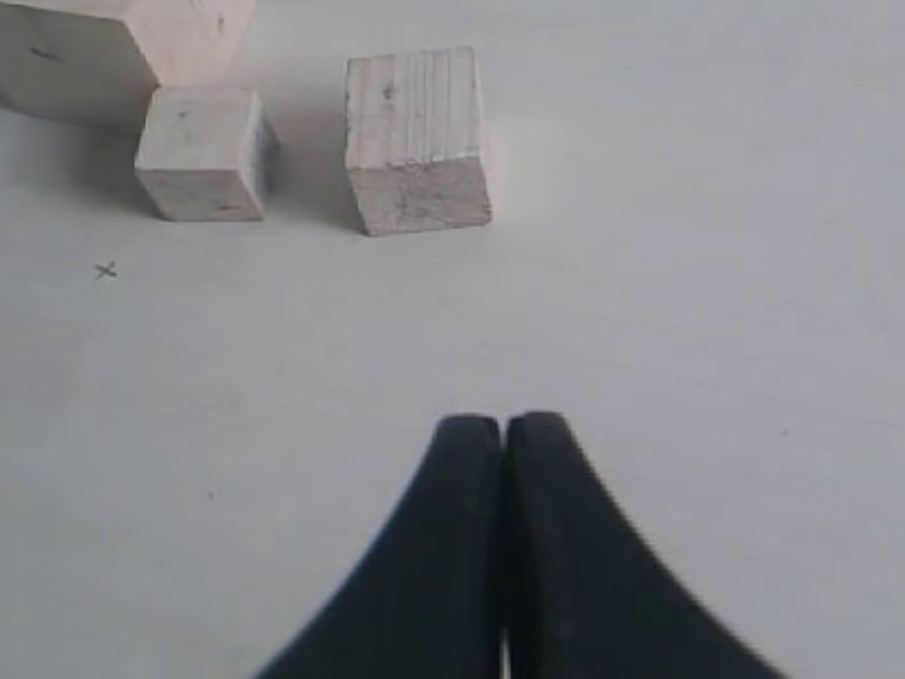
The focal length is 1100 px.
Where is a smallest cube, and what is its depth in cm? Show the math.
Pixel: (207, 144)
Opposite edges: (137, 153), (276, 153)
Apparent span = 276 - 137 = 139 px
True span ~ 5.4 cm
Depth = focal length * true span / apparent span = 1100 * 5.4 / 139 = 42.7 cm
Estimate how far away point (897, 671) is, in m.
0.33
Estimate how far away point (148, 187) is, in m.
0.42
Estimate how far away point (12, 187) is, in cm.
46.2
